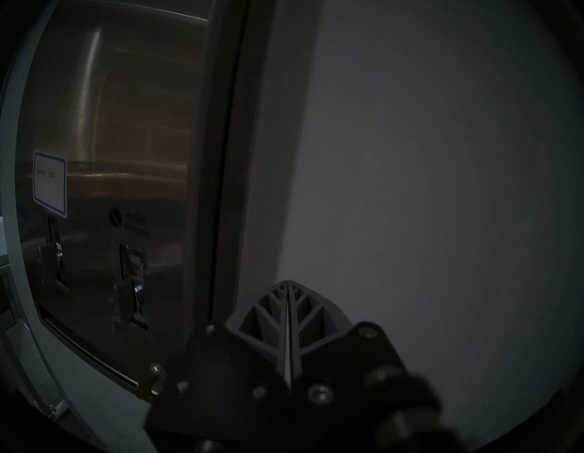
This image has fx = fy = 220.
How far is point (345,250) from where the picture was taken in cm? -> 19.0 cm
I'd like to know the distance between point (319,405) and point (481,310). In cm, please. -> 21.8 cm
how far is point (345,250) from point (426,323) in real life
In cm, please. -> 10.5 cm
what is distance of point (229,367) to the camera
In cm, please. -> 6.0 cm
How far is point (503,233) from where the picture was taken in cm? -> 16.1 cm
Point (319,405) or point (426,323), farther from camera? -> point (426,323)
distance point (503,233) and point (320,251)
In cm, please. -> 16.1 cm
